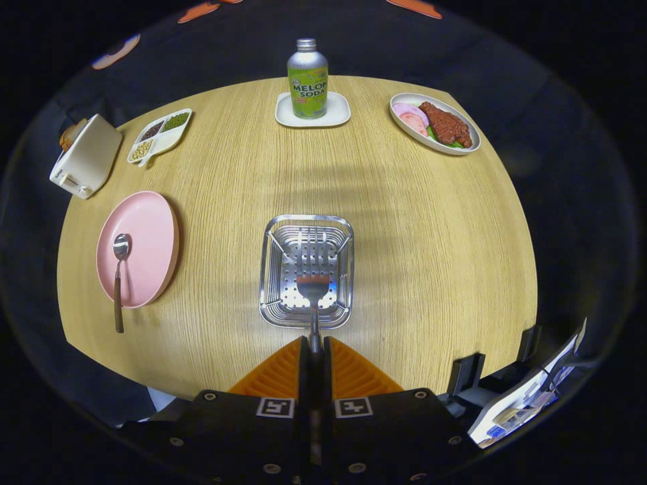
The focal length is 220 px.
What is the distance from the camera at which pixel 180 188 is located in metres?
0.305

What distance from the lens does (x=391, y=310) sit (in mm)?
259

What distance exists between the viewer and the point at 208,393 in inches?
2.29

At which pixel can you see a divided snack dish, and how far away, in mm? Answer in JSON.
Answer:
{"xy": [160, 137], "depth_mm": 328}

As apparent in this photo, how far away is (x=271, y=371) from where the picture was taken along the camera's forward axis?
9.1cm

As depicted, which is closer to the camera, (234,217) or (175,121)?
(234,217)

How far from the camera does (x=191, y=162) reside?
32.1 centimetres

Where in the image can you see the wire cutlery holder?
(278,269)

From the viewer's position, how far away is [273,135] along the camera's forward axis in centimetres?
33.5

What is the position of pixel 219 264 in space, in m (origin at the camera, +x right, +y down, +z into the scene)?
(-0.139, 0.033, 0.272)

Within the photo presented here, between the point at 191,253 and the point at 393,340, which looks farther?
the point at 191,253

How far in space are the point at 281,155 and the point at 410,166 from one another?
0.208 metres

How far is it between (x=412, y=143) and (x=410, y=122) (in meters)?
0.056

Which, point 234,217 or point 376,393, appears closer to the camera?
point 376,393

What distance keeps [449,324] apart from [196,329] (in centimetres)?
35.3

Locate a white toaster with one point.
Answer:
(85, 163)

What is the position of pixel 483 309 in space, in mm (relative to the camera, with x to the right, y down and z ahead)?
(246, 113, 257)

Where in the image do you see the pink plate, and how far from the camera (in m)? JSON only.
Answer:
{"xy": [148, 229], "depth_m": 0.274}

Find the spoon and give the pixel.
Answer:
(118, 288)

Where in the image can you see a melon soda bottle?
(308,79)

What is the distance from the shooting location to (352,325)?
0.253m

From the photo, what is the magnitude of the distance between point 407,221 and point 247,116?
0.372 meters

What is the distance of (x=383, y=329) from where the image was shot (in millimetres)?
253
